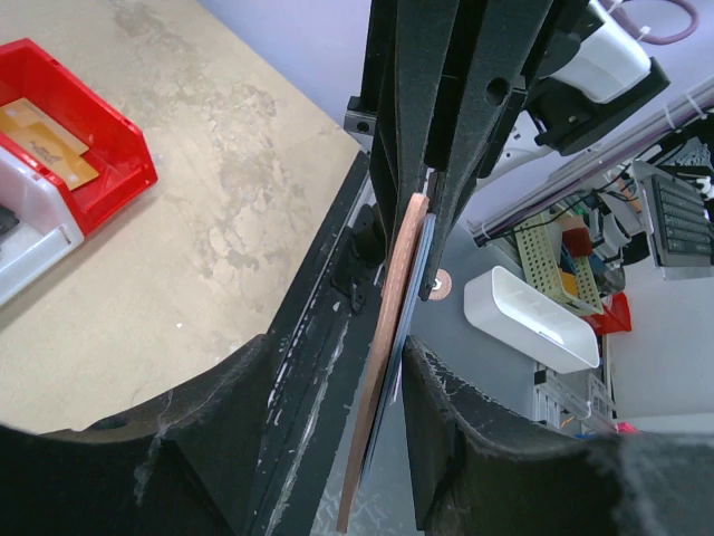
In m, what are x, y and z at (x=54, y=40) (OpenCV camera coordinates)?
(-0.399, -0.299, 0.555)

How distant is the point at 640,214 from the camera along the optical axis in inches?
33.38

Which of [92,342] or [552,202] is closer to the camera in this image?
[92,342]

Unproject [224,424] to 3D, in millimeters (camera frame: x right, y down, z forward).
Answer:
(-28, 32, 89)

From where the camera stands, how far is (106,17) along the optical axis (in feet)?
2.04

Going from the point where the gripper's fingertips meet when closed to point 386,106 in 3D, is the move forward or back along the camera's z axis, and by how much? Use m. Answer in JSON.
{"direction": "forward", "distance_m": 0.038}

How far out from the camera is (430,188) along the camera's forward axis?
0.553 feet

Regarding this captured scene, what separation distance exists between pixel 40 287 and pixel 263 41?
0.61m

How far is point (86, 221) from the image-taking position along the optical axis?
446mm

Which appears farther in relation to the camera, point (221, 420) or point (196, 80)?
point (196, 80)

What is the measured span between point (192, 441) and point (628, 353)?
3423 millimetres

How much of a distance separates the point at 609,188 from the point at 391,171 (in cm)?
79.8

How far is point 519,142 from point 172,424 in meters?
0.52

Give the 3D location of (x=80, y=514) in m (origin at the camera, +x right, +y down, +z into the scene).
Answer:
(-0.032, 0.027, 0.048)

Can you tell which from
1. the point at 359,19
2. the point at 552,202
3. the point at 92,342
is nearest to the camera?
the point at 92,342

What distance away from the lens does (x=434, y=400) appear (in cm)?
8.9

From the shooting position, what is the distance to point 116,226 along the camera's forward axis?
50.5 centimetres

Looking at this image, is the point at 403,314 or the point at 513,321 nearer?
the point at 403,314

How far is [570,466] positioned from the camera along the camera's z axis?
0.128 ft

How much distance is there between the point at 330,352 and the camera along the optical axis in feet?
2.01

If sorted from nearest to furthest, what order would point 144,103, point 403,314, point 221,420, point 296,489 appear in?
point 221,420 → point 403,314 → point 296,489 → point 144,103

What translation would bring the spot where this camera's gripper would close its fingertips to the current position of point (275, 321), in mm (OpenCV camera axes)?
(-110, 42, 439)

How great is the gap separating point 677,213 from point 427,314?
45.4 cm

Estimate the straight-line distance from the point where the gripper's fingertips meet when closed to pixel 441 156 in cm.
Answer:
8.1

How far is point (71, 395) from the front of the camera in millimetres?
411

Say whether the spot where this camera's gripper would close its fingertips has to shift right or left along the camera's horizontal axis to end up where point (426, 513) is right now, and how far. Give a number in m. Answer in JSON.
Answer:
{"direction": "right", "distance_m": 0.022}

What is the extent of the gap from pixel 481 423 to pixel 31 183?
473mm
